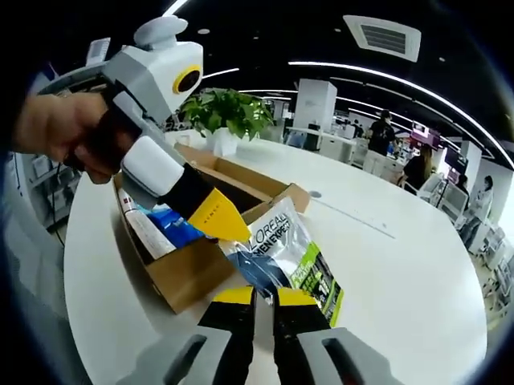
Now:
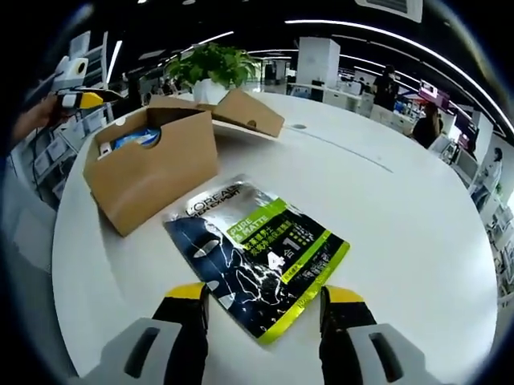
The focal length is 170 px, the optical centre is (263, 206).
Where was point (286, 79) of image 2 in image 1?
[283, 120]
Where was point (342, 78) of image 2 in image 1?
[337, 120]
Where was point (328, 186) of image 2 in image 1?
[350, 264]
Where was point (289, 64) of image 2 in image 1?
[287, 105]
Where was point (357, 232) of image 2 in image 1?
[374, 300]
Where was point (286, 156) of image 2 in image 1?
[313, 234]
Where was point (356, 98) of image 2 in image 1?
[351, 143]
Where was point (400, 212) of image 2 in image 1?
[402, 277]
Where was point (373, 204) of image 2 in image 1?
[383, 274]
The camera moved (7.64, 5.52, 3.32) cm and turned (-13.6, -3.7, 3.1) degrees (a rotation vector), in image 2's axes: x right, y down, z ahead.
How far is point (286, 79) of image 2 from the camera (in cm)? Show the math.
Same point in image 1: (283, 120)
Lens distortion: too large to triangulate
Depth by eye ≈ 445.0 cm
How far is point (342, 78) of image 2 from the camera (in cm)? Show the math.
Same point in image 1: (337, 120)
Lens distortion: too large to triangulate
Depth by eye ≈ 410.8 cm
